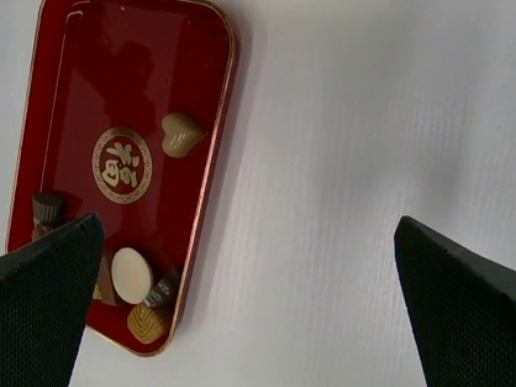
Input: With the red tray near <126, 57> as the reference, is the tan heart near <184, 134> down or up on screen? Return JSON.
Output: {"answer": "down"}
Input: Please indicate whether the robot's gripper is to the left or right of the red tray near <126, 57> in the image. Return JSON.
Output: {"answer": "right"}
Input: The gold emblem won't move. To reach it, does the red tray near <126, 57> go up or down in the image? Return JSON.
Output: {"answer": "down"}
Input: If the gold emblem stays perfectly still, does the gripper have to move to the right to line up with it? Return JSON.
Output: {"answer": false}
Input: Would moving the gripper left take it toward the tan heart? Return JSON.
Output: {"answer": true}
